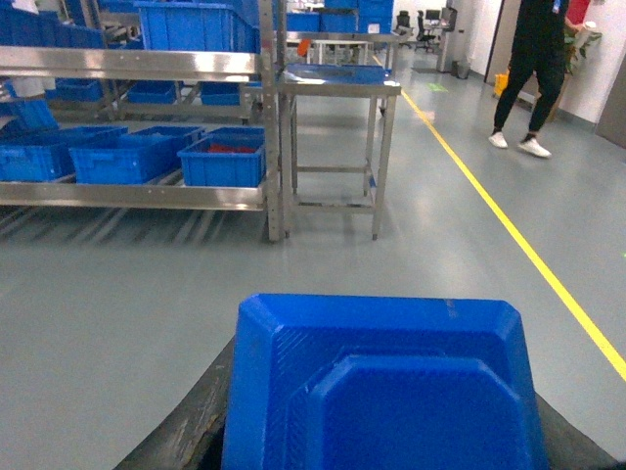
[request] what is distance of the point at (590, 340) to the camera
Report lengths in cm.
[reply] 153.6 cm
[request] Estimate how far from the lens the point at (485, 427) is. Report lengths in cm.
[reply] 6.0 cm
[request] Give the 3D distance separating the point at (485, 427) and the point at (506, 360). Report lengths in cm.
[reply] 1.1 cm
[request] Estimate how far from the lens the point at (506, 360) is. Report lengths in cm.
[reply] 6.3 cm
